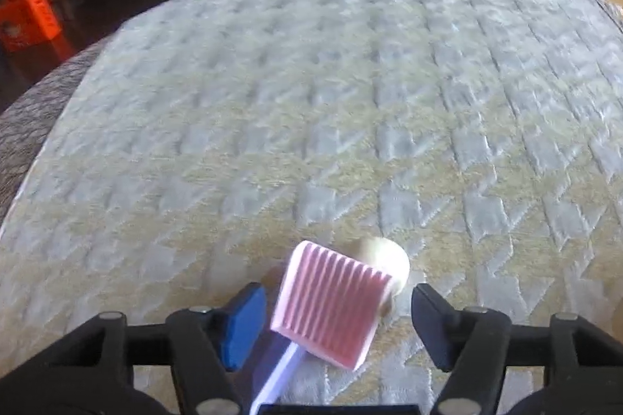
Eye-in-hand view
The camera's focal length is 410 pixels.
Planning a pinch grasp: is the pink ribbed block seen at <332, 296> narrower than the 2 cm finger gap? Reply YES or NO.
NO

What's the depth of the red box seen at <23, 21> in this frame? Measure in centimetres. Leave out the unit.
154.5

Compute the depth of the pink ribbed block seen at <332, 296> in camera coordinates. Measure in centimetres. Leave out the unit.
13.4

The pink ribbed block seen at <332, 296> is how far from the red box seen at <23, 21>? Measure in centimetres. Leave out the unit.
241.0

